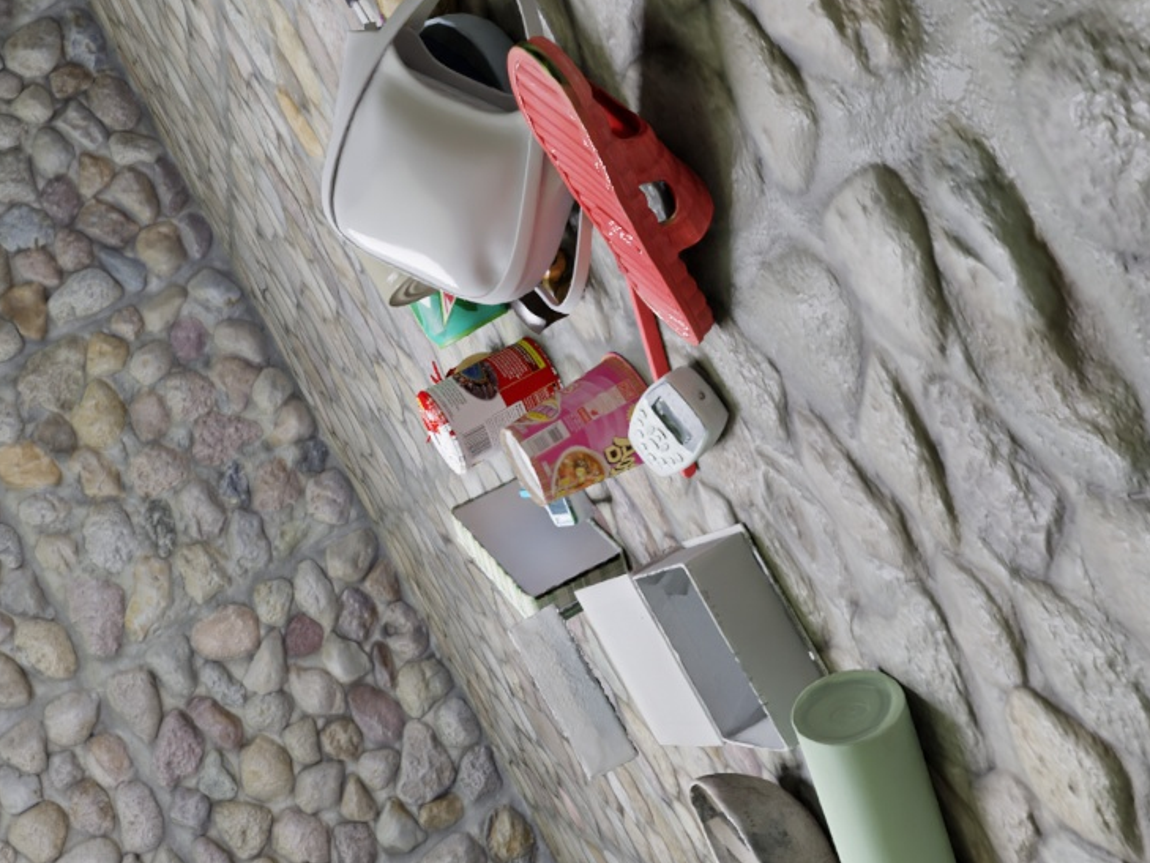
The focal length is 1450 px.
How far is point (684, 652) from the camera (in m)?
1.178
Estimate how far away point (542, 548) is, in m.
1.456
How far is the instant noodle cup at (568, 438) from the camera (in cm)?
115.2
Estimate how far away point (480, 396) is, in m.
1.308
